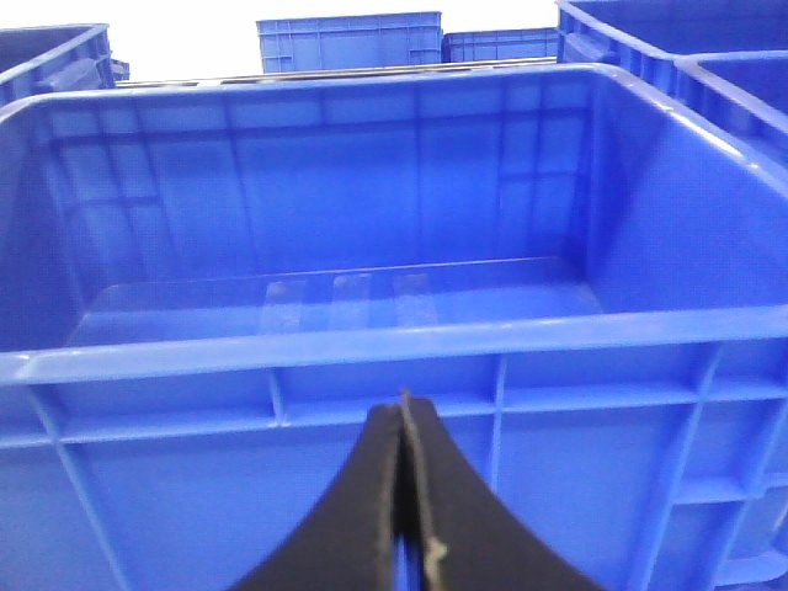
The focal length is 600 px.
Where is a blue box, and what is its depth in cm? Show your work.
Position in the image: (373, 40)
Edges: (261, 46), (440, 37)
Apparent size = √((440 − 261)² + (46 − 37)²) = 179 px
Actual size ≈ 30.5 cm
Distance = focal length × actual size / apparent size = 600 × 30.5 / 179 = 102.2 cm
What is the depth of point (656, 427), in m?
0.190
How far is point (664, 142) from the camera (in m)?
0.335
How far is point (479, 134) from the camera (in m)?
0.436
